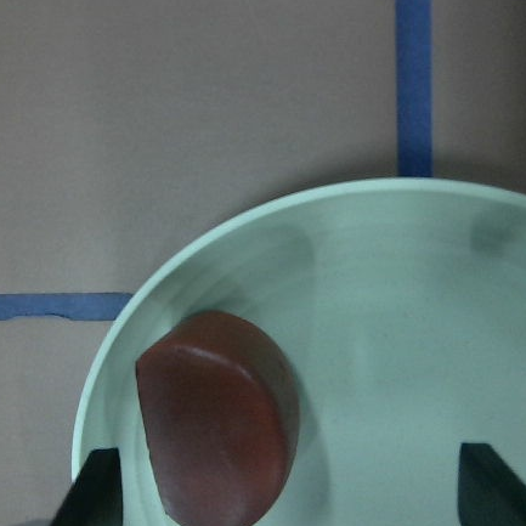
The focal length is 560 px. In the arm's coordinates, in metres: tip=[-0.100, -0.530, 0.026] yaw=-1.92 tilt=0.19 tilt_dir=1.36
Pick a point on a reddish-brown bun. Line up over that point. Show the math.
Reddish-brown bun: at (215, 435)
Spot straight below the gripper: (286, 462)
Offset right in the picture ~ -0.019 m
Offset up in the picture ~ 0.011 m
Picture right, in the arm's axes = (cos(yaw), sin(yaw)) = (cos(-1.92), sin(-1.92)) = (-0.342, -0.940)
Picture up, in the arm's axes = (-sin(yaw), cos(yaw)) = (0.940, -0.342)
Move = offset right * picture right + offset up * picture up = -0.019 * (-0.342, -0.940) + 0.011 * (0.940, -0.342) = (0.017, 0.014) m
New position = tip + move = (-0.100, -0.530) + (0.017, 0.014) = (-0.083, -0.516) m
Length of the move = sqrt(0.017**2 + 0.014**2) = 0.022 m
Lined up to begin with (within 0.02 m)? 0.022 >= 0.02, so no
